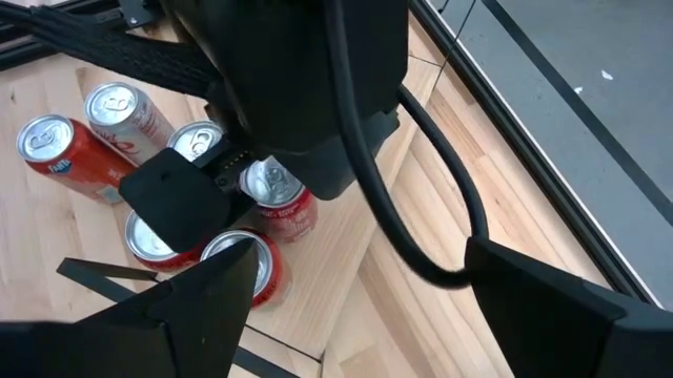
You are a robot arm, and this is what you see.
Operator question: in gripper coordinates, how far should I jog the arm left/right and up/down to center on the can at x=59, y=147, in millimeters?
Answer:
left: 285 / down: 22
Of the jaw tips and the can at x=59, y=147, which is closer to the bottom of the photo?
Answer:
the jaw tips
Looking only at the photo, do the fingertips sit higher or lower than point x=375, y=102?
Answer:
lower
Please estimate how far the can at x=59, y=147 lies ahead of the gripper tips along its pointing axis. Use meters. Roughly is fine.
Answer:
0.23
